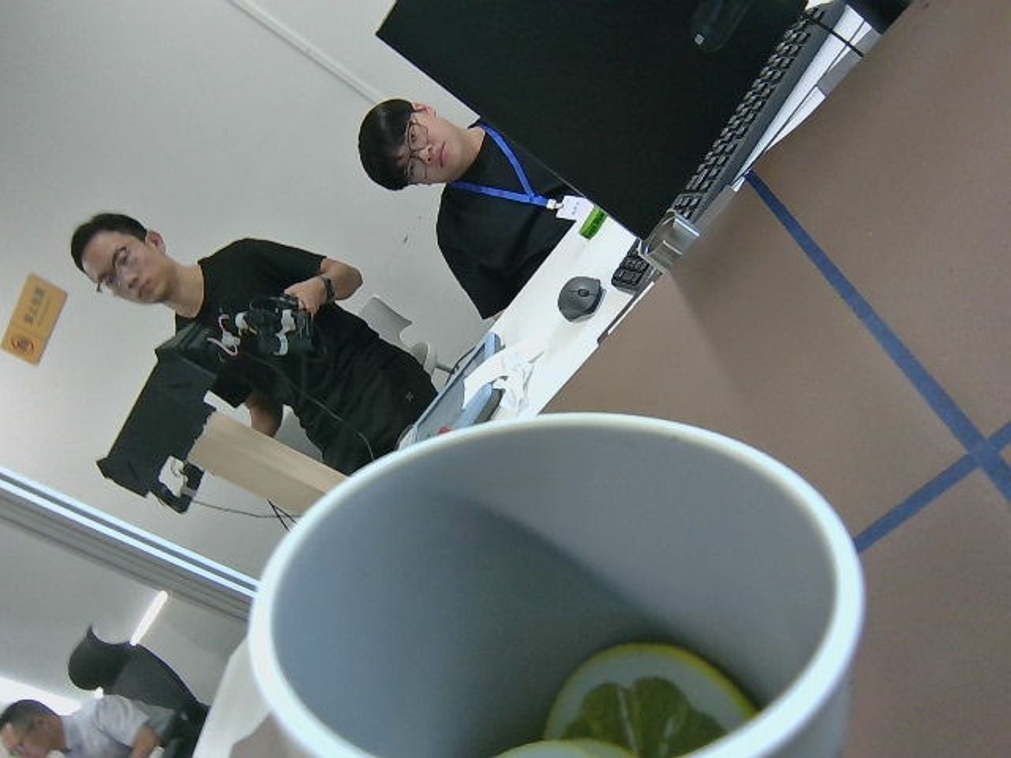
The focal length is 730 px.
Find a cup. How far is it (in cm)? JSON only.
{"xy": [430, 607], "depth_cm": 13.0}
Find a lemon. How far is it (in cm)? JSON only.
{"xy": [654, 701], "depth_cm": 12.9}
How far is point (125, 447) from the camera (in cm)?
159.8
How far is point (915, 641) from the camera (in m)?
0.322
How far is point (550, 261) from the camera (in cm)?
144.4
